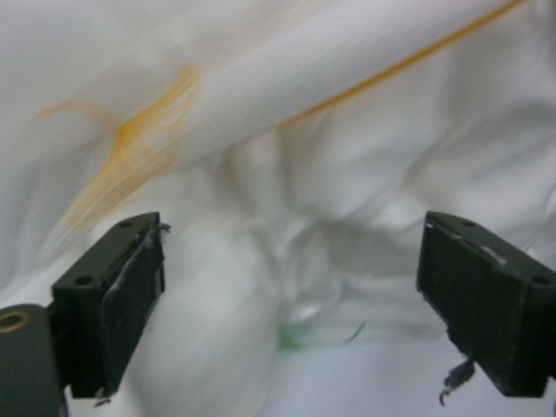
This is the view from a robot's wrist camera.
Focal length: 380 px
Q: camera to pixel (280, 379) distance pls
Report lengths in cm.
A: 16.8 centimetres
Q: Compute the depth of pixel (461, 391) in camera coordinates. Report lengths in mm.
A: 189 millimetres
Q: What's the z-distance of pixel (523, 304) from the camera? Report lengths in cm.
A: 6.3 centimetres
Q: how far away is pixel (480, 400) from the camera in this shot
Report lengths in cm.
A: 19.0 centimetres
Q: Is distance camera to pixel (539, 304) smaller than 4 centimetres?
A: No
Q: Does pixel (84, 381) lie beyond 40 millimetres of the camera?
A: Yes
